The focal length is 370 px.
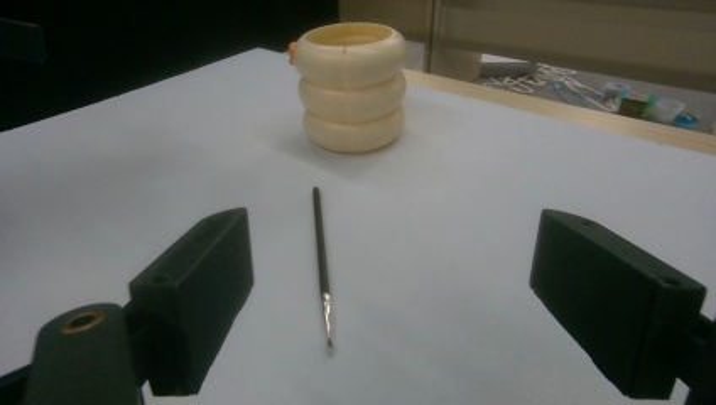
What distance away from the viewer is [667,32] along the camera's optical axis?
3.976 ft

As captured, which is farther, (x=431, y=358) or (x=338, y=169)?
(x=338, y=169)

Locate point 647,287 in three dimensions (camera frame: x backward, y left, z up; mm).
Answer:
(-66, -53, -16)

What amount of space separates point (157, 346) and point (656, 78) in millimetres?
1700

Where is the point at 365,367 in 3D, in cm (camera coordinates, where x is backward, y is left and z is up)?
(-19.5, -0.4, -8.8)

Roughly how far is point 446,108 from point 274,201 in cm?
23.7

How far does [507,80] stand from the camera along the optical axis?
90.31 inches

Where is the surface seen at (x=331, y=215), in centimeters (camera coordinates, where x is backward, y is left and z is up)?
(-29.0, 2.0, -1.0)

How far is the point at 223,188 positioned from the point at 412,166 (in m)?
0.171

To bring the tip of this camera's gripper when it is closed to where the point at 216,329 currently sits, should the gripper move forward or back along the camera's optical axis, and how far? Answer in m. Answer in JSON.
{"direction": "back", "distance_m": 0.035}

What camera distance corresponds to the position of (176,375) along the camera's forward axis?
6.8cm

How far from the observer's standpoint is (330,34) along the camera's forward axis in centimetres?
36.1

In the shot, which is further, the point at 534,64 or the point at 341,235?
the point at 534,64

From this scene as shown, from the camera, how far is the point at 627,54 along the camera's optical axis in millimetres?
1329

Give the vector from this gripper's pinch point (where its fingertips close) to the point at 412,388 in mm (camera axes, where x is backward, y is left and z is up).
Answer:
(-73, -19, -88)

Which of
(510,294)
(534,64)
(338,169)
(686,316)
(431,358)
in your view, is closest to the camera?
(686,316)

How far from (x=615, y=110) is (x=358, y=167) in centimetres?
214.5

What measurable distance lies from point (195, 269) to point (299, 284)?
0.174 m

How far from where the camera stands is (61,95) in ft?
2.344

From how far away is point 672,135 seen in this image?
391mm

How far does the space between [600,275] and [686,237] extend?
0.844 feet

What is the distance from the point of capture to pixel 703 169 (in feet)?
1.046

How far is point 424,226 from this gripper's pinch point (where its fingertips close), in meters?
0.169

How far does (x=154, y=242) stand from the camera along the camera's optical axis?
0.900 ft

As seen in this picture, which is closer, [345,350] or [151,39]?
[345,350]

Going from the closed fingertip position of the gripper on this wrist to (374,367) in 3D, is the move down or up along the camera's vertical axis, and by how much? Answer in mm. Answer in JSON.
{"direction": "down", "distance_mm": 81}

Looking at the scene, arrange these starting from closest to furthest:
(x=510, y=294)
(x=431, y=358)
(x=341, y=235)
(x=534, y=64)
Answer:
(x=431, y=358)
(x=510, y=294)
(x=341, y=235)
(x=534, y=64)
